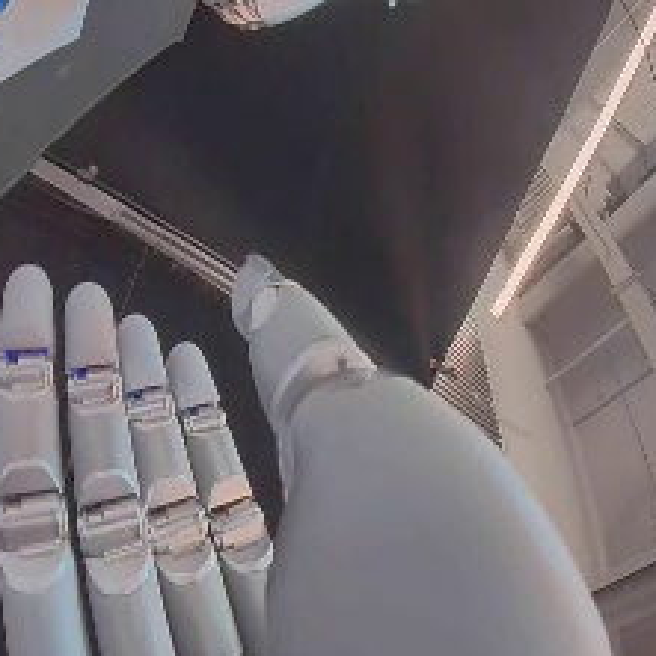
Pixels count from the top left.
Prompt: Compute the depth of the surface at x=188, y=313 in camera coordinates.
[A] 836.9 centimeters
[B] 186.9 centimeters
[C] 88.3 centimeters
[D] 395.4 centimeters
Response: [C]

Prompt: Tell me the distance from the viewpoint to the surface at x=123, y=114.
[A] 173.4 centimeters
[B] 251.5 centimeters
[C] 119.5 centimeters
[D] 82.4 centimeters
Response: [D]

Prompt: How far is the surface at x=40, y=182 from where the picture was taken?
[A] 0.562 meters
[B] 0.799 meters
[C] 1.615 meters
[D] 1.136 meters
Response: [B]

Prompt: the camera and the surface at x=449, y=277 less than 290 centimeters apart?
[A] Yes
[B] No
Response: [A]

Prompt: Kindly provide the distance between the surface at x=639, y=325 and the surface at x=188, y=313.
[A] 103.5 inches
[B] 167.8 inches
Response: [A]

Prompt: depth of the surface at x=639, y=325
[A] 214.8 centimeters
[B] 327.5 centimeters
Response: [A]

